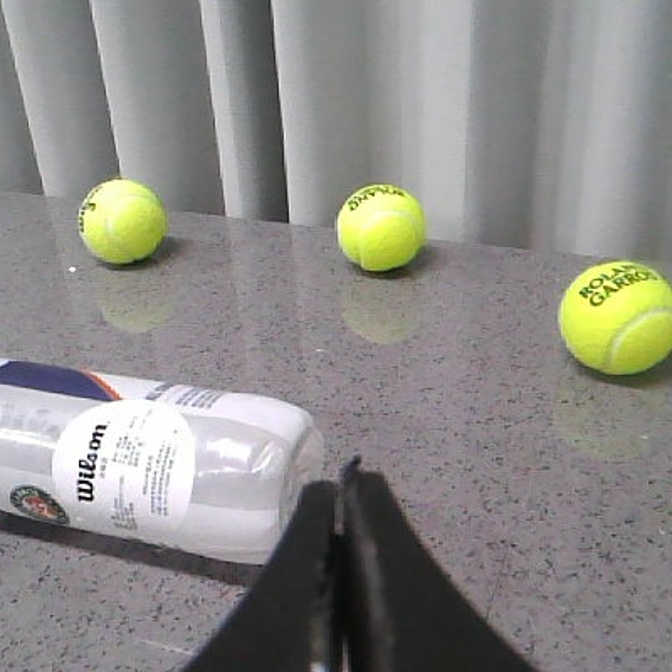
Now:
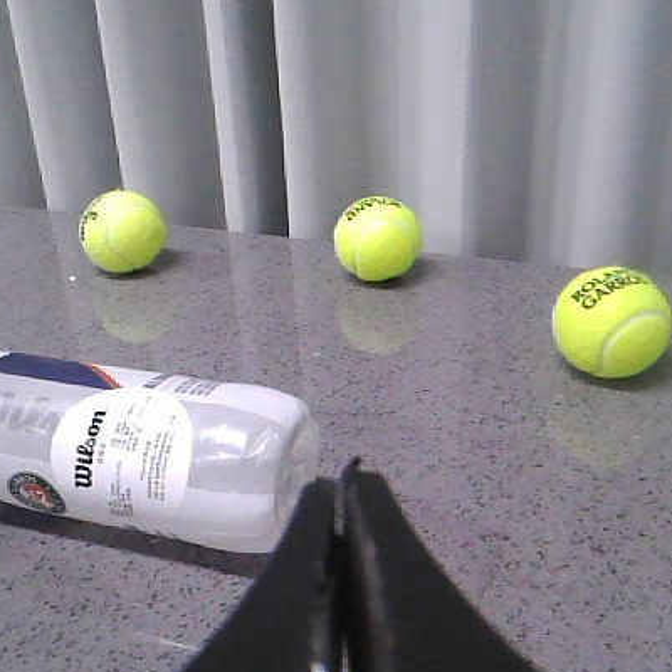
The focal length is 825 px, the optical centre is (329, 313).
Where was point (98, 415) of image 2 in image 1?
[99, 429]
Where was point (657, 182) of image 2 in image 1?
[665, 167]
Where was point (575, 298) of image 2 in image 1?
[583, 294]
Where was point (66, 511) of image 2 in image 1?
[69, 522]
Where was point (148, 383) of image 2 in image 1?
[149, 395]
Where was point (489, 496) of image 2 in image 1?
[496, 501]
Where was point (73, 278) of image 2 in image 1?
[72, 269]
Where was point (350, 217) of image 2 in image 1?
[352, 207]
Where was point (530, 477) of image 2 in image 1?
[537, 481]
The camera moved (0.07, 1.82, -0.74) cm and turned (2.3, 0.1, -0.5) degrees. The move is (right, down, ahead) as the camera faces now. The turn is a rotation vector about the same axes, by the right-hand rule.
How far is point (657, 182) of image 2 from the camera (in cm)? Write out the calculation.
Same point in image 1: (665, 167)
Lens distortion: small
With the camera's turn undone = (665, 167) rotated by (-2.3, -0.1, 0.5) degrees = (662, 204)
Parallax in y = 204 − 182 = 22 px
Pixels from centre = 204 − 313 = -109 px
Depth = (focal length × move down − pixels from centre × move ahead) ÷ parallax = (825 × 1.82 − (-109) × (-0.74)) ÷ 22 = (1501.5 − 80.66) ÷ 22 = 1420.84 ÷ 22 = 64.6 cm
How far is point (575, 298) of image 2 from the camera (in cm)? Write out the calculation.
Same point in image 1: (583, 294)
Lens distortion: small
With the camera's turn undone = (583, 294) rotated by (-2.3, -0.1, 0.5) degrees = (581, 329)
Parallax in y = 329 − 298 = 31 px
Pixels from centre = 329 − 313 = 16 px
Depth = (focal length × move down − pixels from centre × move ahead) ÷ parallax = (825 × 1.82 − 16 × (-0.74)) ÷ 31 = (1501.5 − (-11.84)) ÷ 31 = 1513.34 ÷ 31 = 48.8 cm
